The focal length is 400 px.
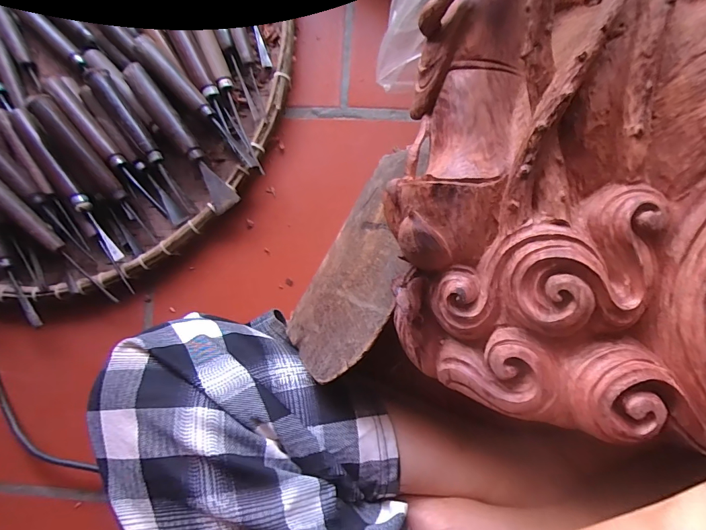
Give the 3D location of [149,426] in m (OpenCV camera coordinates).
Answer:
(-0.136, 0.108, 0.264)

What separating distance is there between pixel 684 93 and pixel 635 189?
42 millimetres

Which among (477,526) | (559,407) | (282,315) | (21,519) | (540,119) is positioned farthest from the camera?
(21,519)

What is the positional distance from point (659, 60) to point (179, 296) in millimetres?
412

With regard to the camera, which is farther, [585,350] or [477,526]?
[477,526]

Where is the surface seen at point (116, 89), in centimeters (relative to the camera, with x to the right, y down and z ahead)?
(-23.3, -17.3, 39.0)

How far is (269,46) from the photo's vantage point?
0.409 m

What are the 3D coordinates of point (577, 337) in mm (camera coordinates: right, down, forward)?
(108, 35, 190)

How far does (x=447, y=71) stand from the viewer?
0.690 feet

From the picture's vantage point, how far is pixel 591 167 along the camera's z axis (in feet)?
0.602

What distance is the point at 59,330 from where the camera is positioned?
41.2cm

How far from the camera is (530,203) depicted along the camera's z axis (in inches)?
7.39

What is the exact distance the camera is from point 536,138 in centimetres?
17.4

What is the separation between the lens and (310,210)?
414 mm

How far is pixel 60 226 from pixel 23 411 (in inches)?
7.74

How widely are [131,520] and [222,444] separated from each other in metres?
0.076

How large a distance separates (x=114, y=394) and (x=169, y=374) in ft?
0.127

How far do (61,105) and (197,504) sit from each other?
14.79 inches

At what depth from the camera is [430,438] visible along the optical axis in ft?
1.073

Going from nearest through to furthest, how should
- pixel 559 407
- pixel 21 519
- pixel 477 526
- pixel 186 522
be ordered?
pixel 559 407, pixel 186 522, pixel 477 526, pixel 21 519

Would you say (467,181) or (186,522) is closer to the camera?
(467,181)

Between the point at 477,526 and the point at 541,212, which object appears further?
the point at 477,526

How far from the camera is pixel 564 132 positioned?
7.11 inches
